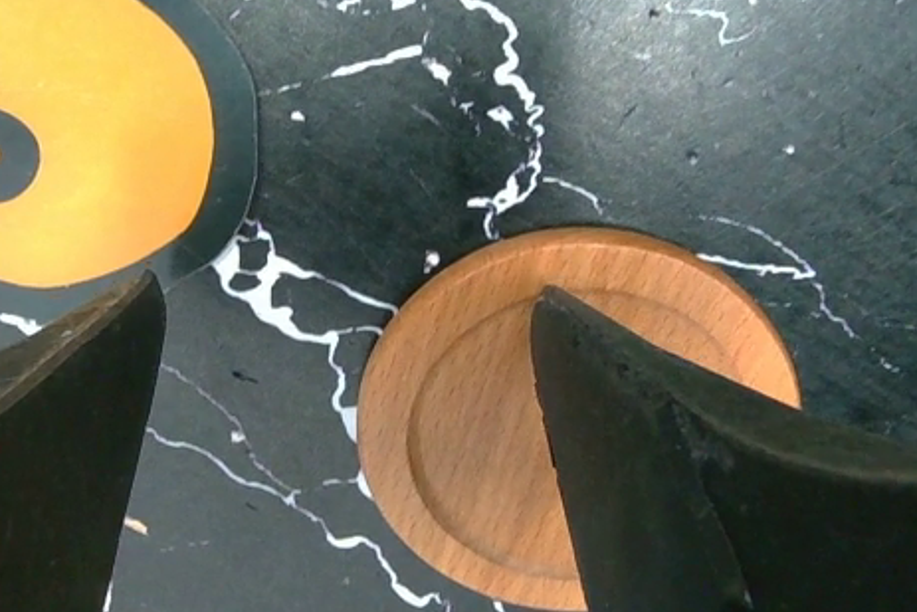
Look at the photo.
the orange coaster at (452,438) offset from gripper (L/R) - 23 millimetres to the right
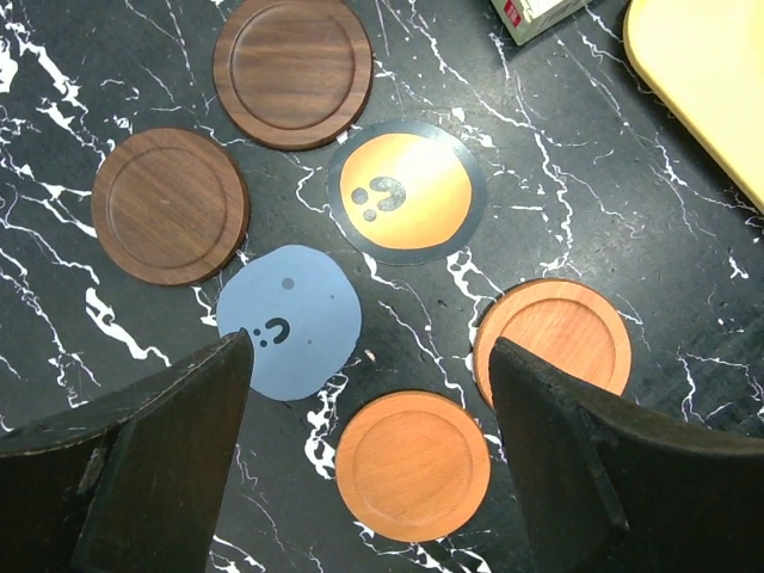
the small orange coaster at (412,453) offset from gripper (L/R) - 24 millimetres to the right
